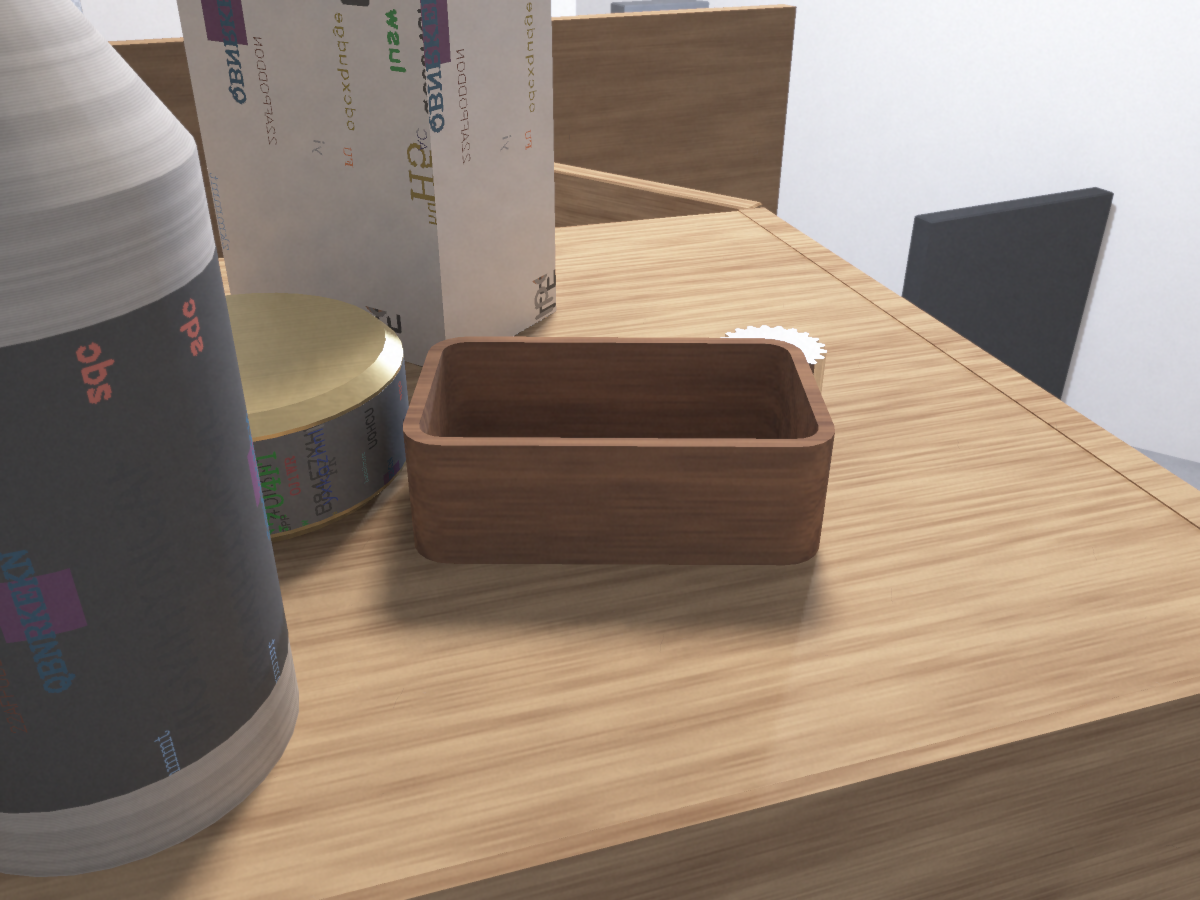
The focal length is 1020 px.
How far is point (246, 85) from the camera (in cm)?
31.8
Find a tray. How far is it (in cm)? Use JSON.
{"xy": [617, 476], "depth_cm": 22.7}
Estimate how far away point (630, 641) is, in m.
0.216
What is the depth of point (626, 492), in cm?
22.9
